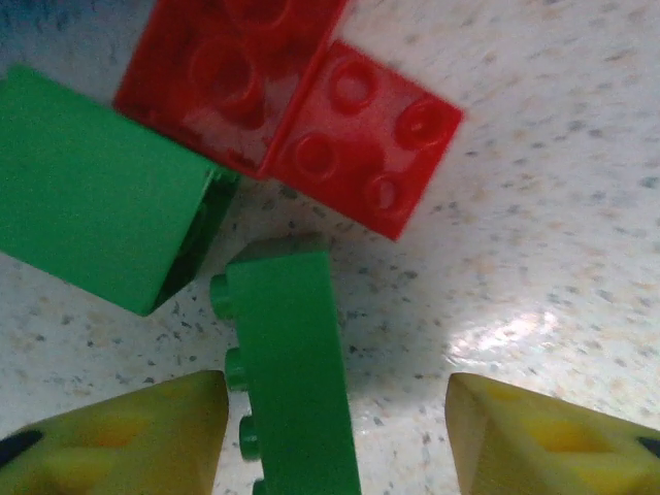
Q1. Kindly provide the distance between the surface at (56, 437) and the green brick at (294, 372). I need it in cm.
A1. 4.0

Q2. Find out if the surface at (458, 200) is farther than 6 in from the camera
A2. No

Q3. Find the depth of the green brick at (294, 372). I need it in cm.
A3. 7.7

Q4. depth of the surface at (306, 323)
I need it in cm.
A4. 7.7

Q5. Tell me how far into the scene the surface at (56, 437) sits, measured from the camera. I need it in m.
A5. 0.062

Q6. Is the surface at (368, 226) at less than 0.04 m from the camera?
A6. No

